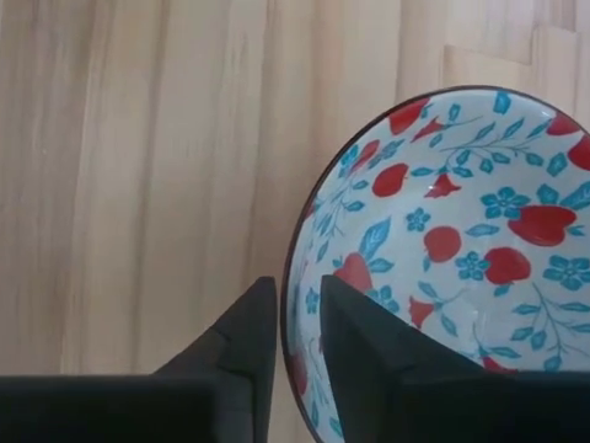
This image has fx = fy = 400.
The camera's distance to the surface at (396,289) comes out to 0.154m.
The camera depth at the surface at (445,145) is 0.131m.
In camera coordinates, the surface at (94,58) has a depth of 0.127m.
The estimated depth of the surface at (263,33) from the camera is 0.146m.
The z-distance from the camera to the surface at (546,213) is 0.144m.
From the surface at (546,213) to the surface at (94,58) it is 0.161m.
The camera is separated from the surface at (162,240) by 0.134m.
